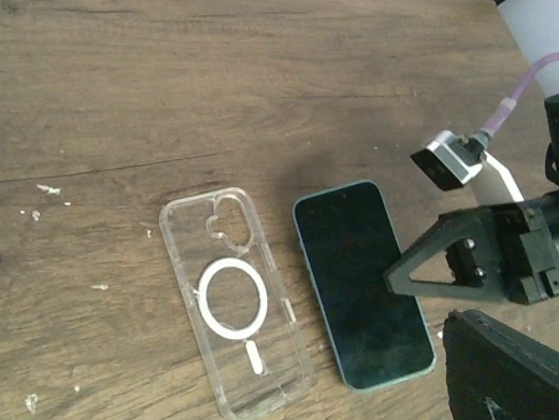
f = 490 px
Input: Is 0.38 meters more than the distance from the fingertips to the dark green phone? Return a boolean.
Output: true
